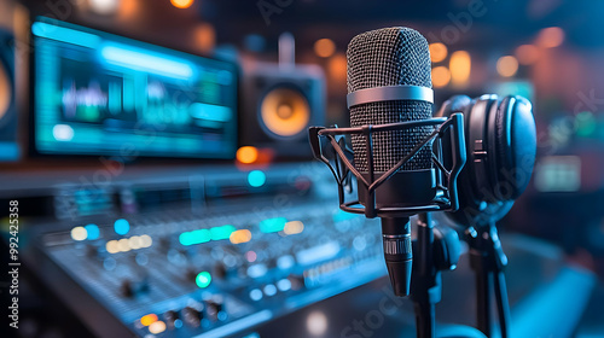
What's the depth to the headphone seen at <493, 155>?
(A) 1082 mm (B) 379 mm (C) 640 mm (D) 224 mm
B
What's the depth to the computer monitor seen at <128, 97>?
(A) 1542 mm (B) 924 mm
B
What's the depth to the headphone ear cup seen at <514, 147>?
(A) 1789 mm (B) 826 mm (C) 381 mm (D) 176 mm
C
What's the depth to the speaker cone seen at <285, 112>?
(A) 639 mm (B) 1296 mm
B
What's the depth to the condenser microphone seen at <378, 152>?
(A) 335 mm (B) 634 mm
A
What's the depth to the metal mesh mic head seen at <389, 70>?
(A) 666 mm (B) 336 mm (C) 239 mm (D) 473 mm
B
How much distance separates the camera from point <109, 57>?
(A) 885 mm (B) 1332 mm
A
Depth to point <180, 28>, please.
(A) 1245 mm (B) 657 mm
A
